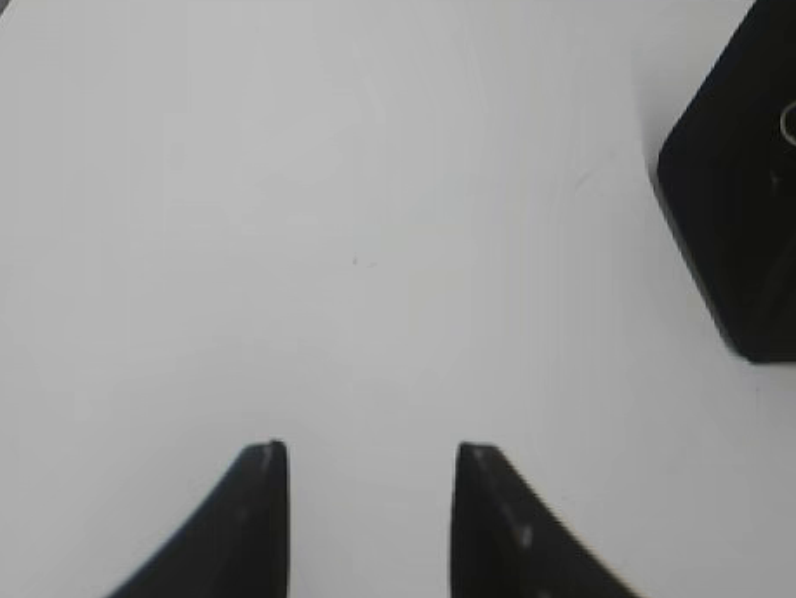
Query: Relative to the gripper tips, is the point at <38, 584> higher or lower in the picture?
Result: The point at <38, 584> is lower in the picture.
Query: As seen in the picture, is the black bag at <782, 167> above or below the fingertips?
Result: The black bag at <782, 167> appears above the fingertips in the picture.
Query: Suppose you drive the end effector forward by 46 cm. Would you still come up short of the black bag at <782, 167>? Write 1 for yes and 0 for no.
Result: 0
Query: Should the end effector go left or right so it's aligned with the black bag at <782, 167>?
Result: Right for the black bag at <782, 167>.
